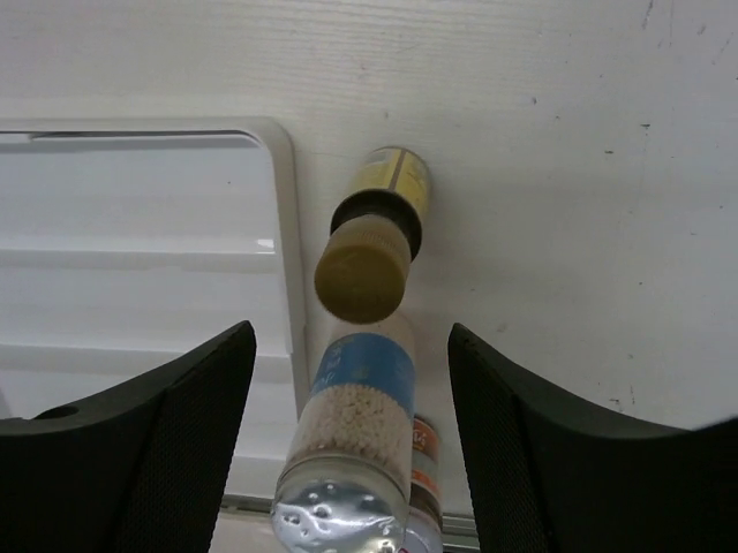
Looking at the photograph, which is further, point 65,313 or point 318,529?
point 65,313

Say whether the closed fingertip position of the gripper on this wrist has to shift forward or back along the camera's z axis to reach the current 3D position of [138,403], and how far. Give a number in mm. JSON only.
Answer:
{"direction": "back", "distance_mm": 68}

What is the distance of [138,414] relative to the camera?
77mm

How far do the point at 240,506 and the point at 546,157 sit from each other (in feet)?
1.260

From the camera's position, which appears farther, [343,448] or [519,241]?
[519,241]

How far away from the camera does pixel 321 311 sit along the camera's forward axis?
314 mm

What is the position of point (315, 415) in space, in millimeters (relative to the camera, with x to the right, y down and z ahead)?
(-25, 62, 213)

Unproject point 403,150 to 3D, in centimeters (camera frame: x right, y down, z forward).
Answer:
(1.9, -7.6, 25.7)

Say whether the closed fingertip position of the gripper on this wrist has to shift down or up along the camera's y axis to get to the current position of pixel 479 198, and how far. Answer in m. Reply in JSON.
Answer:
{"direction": "up", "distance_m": 0.067}

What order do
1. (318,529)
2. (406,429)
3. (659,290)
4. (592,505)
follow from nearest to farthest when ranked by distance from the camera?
(592,505), (318,529), (406,429), (659,290)

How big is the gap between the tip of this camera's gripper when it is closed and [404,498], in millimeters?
82

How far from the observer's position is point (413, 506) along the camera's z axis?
0.265 m

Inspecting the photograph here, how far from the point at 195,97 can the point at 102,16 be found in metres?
0.064

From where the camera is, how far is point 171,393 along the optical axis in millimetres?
89

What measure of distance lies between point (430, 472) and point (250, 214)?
8.11 inches

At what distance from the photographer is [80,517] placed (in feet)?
0.213

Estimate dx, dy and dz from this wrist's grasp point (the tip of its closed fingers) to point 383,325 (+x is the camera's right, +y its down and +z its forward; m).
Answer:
(0.015, 0.010, 0.134)

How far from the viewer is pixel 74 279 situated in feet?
1.040

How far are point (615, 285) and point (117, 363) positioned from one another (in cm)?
36.0

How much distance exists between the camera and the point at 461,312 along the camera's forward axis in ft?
0.993

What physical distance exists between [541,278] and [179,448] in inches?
9.73

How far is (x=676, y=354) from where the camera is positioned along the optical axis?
0.975 ft

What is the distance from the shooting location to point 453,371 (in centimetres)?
13.7

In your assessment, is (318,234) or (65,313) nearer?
(318,234)

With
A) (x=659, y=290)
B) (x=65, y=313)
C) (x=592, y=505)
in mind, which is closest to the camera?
(x=592, y=505)

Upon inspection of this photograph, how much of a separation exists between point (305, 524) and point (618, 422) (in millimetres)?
150

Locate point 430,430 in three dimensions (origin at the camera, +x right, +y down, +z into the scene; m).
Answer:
(0.046, 0.111, 0.339)
